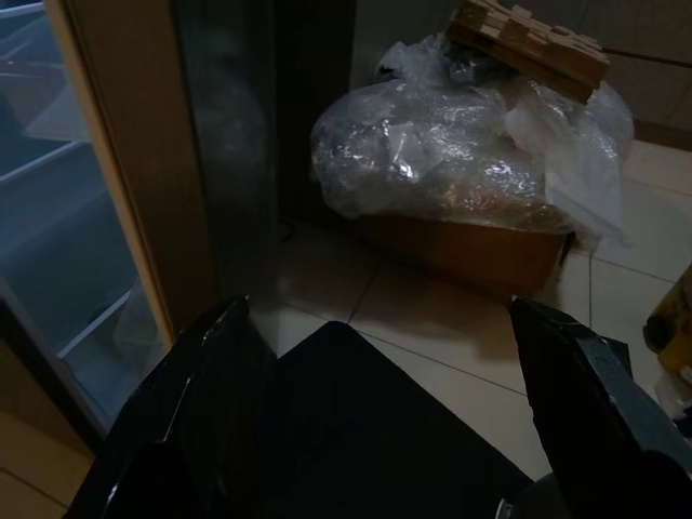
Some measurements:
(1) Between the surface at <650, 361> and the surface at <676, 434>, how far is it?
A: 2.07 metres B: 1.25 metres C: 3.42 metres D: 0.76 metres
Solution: B: 1.25 metres
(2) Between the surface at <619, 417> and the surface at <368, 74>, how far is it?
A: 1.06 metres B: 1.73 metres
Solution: A: 1.06 metres
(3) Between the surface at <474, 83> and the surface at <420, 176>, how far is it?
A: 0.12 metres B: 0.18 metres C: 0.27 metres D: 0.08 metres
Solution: C: 0.27 metres
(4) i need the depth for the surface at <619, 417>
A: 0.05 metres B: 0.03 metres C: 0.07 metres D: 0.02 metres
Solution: C: 0.07 metres
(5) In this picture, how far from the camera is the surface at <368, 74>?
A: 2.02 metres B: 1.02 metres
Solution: B: 1.02 metres
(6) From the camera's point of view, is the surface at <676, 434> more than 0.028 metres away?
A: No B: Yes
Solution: B: Yes
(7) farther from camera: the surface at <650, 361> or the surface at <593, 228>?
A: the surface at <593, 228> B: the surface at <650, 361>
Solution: B: the surface at <650, 361>
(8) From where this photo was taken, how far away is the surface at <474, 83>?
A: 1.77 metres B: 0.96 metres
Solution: B: 0.96 metres
